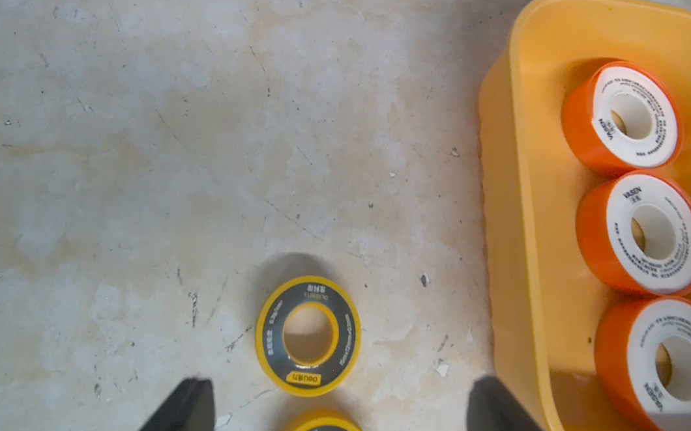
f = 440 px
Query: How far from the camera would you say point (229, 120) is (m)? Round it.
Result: ~0.26m.
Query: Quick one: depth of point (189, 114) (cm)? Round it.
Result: ~26cm.
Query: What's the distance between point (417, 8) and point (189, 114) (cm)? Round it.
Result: ~17cm.
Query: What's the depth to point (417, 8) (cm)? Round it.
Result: ~30cm.
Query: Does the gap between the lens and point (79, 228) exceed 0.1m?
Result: Yes.
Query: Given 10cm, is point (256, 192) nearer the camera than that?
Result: No.
